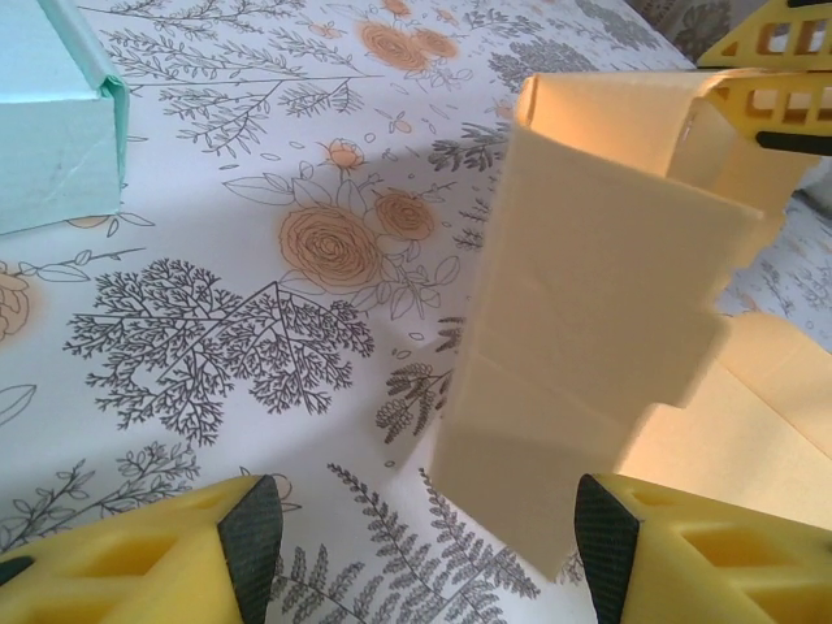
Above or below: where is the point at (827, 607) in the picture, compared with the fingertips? below
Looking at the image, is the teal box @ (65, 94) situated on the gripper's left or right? left
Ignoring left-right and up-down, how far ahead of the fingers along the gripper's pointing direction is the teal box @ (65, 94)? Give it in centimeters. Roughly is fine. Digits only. 6
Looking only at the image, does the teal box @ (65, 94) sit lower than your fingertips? no
